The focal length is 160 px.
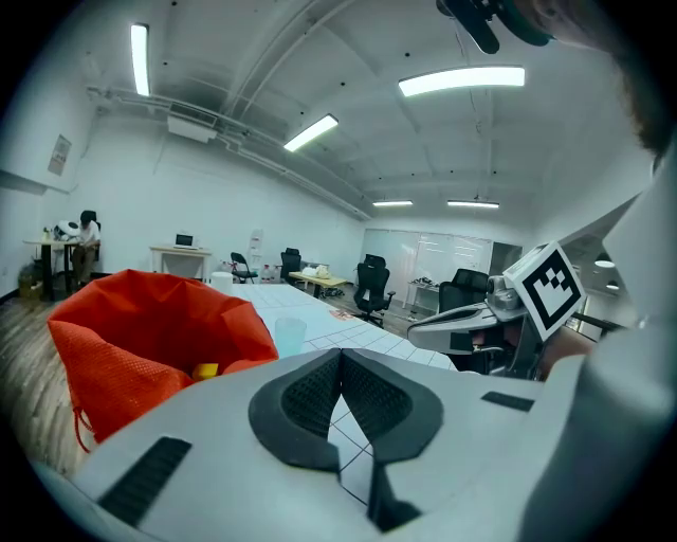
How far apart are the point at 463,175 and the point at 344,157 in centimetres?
326.3

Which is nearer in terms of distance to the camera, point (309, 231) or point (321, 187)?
point (321, 187)

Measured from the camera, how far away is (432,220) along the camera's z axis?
455.7cm

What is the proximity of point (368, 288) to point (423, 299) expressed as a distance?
9.314 feet

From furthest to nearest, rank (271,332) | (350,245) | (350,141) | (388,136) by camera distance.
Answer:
(350,245) > (350,141) > (388,136) > (271,332)

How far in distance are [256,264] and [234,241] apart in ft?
2.285

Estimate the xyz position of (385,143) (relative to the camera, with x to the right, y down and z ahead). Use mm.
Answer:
(1049, -2903, 3010)

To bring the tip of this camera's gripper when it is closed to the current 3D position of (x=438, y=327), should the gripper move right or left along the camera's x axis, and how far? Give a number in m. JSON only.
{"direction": "right", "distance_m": 0.096}

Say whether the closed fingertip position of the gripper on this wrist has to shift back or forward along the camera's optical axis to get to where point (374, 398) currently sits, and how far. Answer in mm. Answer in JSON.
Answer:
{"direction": "back", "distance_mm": 39}

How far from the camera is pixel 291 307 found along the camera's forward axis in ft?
2.449

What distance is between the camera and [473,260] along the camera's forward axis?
12.290ft

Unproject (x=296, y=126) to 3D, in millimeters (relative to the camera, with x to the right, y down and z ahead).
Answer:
(-886, -2984, 2586)

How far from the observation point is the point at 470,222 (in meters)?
3.850

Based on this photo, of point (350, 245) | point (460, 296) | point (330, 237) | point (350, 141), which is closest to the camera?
point (460, 296)

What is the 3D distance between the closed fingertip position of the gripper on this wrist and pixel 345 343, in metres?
0.446

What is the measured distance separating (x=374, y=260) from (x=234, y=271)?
2596 mm

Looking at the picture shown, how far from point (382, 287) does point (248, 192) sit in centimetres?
342.2

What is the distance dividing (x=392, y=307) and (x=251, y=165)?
16.466 feet

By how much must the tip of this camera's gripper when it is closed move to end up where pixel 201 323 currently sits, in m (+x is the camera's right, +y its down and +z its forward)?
(-0.162, 0.006, 0.031)

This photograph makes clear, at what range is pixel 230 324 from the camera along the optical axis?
0.134 metres

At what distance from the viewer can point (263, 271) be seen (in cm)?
354.1

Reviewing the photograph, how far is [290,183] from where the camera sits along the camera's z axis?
3779mm

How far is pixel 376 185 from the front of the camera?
4.806 m

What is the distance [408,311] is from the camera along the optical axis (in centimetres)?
406.6

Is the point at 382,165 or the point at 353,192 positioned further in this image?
the point at 353,192

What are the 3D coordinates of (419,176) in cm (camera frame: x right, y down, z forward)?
(230.9, -273.1, 395.6)

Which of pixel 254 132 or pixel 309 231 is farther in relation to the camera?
pixel 309 231
